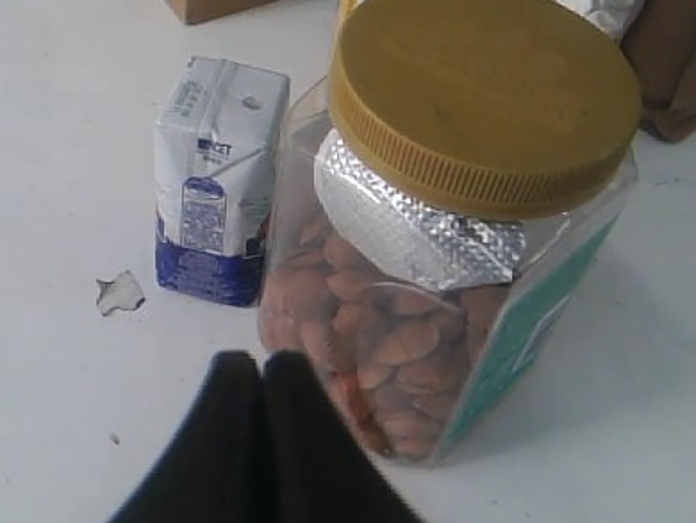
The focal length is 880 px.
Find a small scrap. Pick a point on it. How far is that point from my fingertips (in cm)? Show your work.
Where the fingertips would meet: at (261, 415), depth ~ 12.0 cm
Small scrap: at (118, 295), depth ~ 38.3 cm
Forward = object depth - fingertip depth = 38.3 - 12.0 = 26.3 cm
Right of the fingertips ~ -5.9 cm
Down from the fingertips ~ 1.8 cm
Straight-line distance = sqrt(forward**2 + right**2 + down**2) = sqrt(26.3**2 + (-5.9)**2 + 1.8**2) = 27.0 cm
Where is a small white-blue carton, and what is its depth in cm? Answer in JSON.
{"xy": [218, 175], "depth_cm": 32.7}
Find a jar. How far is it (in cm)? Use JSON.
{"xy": [466, 204], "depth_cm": 24.4}
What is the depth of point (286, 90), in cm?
34.1
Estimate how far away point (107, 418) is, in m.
0.34
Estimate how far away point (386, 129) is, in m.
0.24
